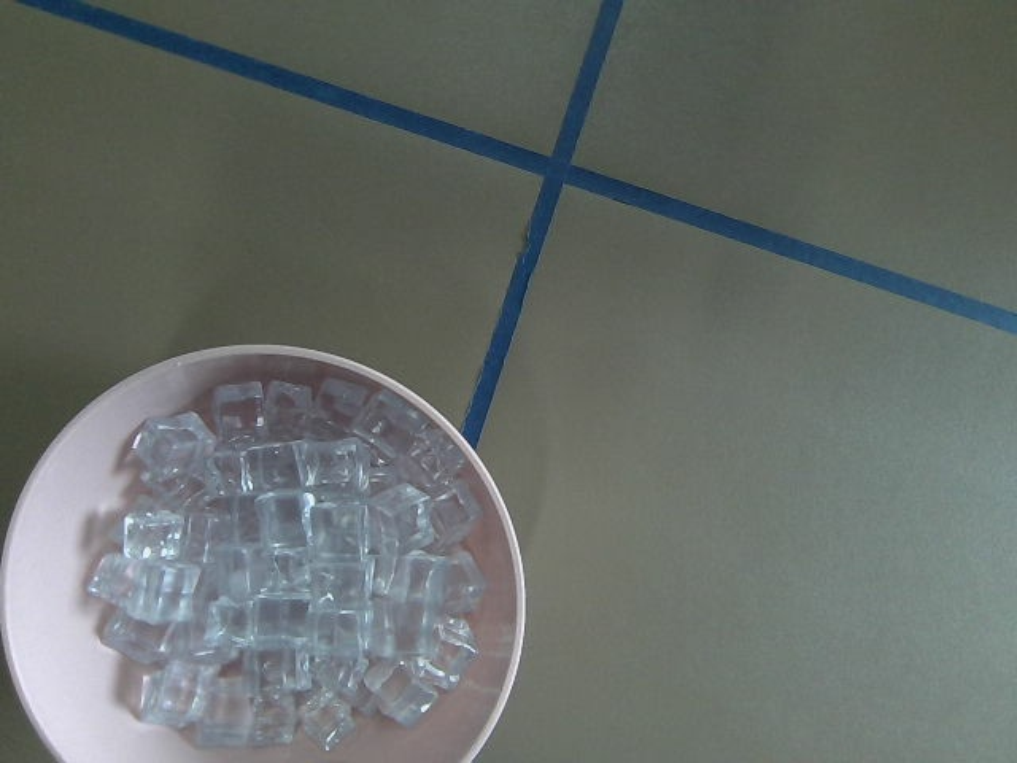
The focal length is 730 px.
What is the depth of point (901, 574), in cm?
38.5
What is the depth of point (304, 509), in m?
0.319
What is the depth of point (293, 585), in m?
0.322
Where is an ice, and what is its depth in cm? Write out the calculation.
Pixel: (239, 404)
Opposite edges: (236, 385), (241, 442)
Apparent size = sqrt((241 - 236)^2 + (442 - 385)^2) = 57 px
True size ≈ 2.5 cm
Depth = focal length * true size / apparent size = 730 * 2.5 / 57 = 32.0 cm
